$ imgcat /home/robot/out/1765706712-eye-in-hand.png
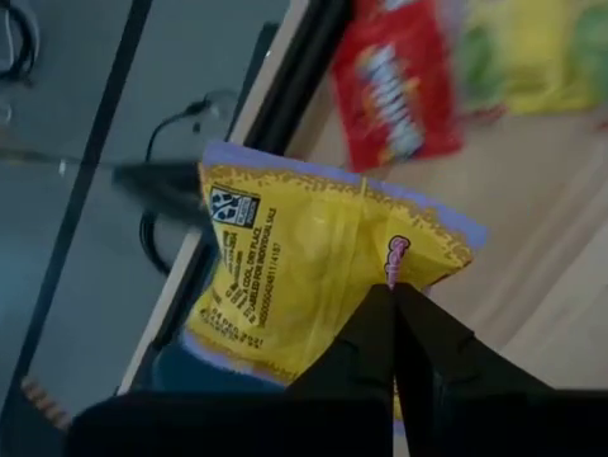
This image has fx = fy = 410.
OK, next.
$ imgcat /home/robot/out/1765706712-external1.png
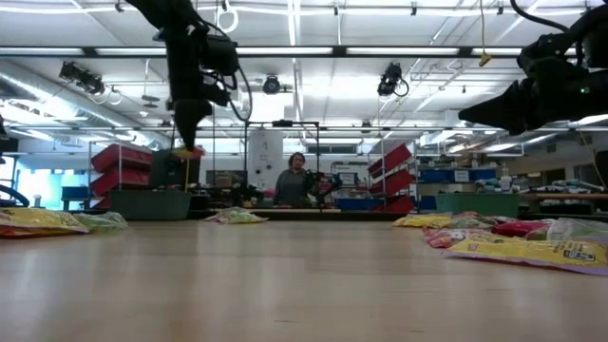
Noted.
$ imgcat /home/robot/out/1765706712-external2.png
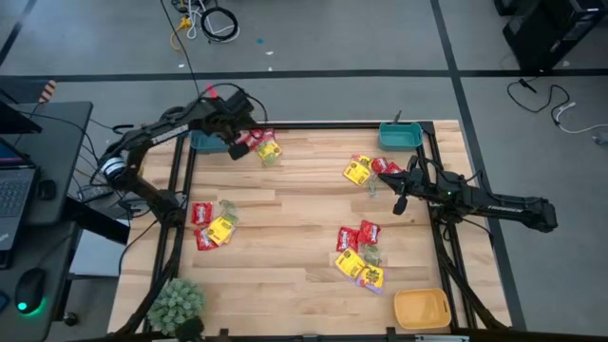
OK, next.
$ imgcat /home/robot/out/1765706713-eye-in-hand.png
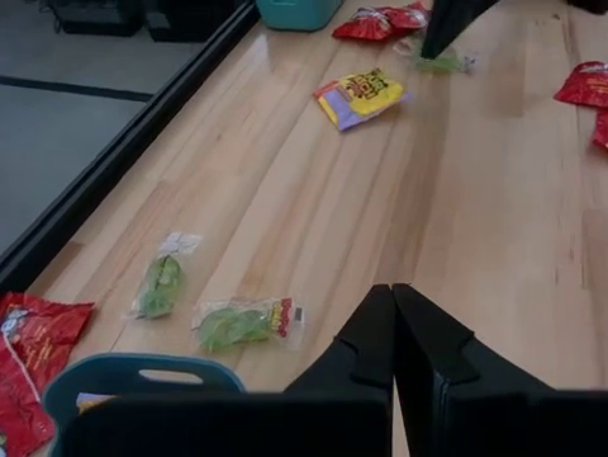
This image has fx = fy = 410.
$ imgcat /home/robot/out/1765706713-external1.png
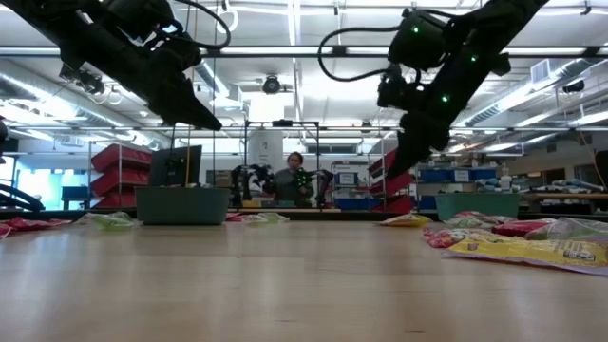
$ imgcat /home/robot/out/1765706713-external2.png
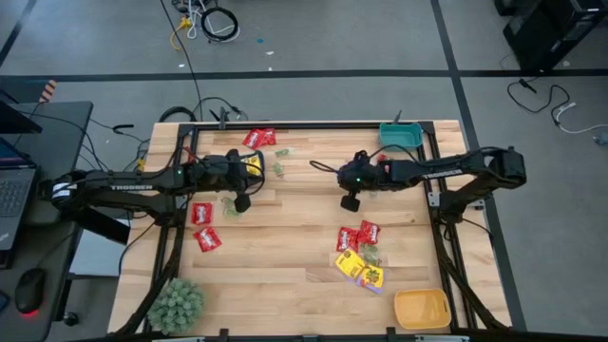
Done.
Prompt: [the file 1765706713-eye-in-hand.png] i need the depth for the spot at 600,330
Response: The spot at 600,330 sits about 23.0 centimetres away.

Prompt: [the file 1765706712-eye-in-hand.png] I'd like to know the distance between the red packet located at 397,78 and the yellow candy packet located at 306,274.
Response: Best guess: 15.9 centimetres.

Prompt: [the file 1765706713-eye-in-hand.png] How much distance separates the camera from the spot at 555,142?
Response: It's roughly 33.2 centimetres from the lens.

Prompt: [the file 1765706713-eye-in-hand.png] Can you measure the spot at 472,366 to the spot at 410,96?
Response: That's roughly 38.1 centimetres.

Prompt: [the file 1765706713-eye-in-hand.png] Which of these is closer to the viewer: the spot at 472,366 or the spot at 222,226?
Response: Pretty sure it's the spot at 472,366.

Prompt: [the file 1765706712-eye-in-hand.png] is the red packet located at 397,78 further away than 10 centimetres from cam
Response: Yes.

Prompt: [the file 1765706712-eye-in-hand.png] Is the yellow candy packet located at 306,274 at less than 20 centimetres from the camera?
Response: Yes.

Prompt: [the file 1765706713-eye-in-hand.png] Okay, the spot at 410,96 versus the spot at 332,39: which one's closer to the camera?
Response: Going with the spot at 410,96.

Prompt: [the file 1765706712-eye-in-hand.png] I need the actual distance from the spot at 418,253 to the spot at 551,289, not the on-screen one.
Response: About 15.8 centimetres.

